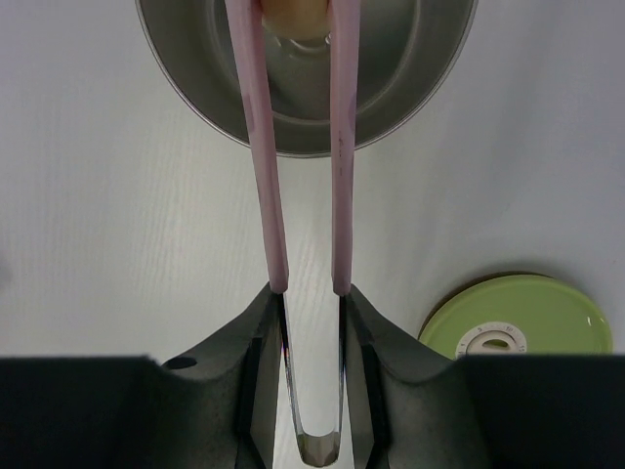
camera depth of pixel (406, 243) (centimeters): 22.5
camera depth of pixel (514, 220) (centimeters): 21.7
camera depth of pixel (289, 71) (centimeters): 19.5
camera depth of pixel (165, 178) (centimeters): 21.8
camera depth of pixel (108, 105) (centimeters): 20.5
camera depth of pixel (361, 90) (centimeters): 19.4
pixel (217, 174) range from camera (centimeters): 21.6
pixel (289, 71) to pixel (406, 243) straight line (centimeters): 11.5
